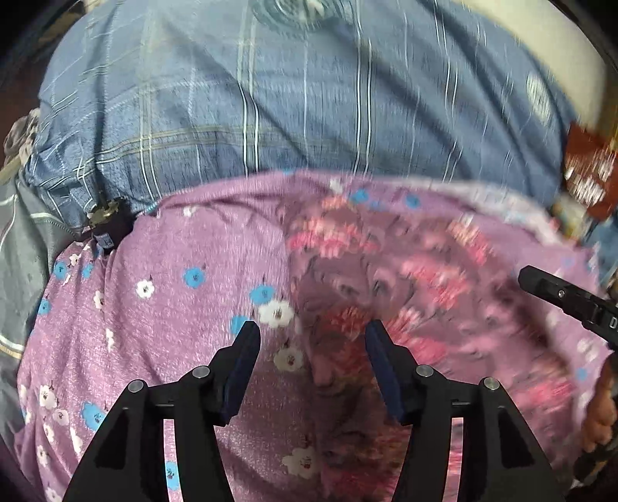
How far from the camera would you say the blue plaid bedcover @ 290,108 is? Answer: Approximately 0.211 metres.
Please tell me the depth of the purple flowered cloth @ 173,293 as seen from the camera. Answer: That's 0.173 metres.
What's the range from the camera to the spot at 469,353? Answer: Looks like 0.142 metres.
